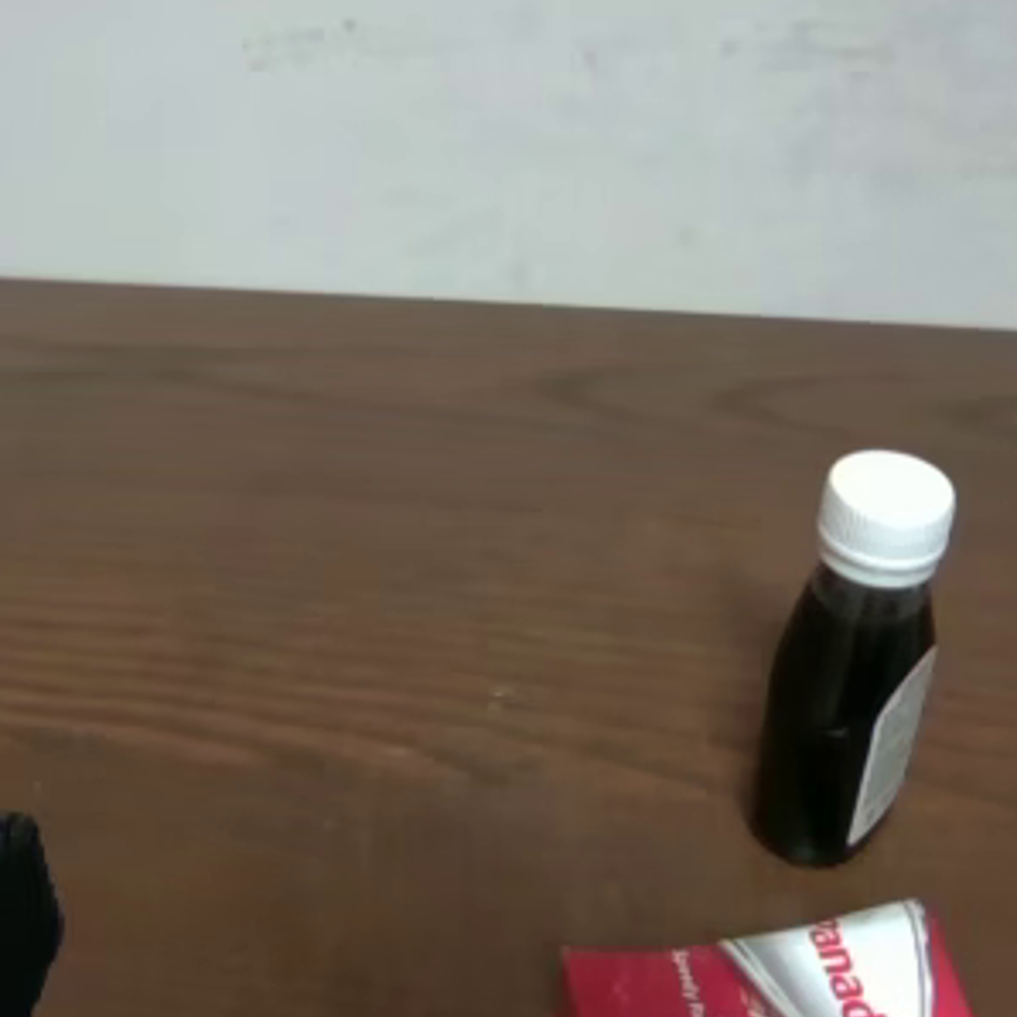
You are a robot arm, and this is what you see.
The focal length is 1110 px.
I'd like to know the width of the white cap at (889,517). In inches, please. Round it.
About 1 in across.
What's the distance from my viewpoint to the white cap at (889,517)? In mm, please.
Somewhere near 253 mm.
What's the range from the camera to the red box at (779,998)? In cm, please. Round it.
23 cm, roughly.
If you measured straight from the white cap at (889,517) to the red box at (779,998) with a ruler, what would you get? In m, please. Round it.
0.11 m or so.
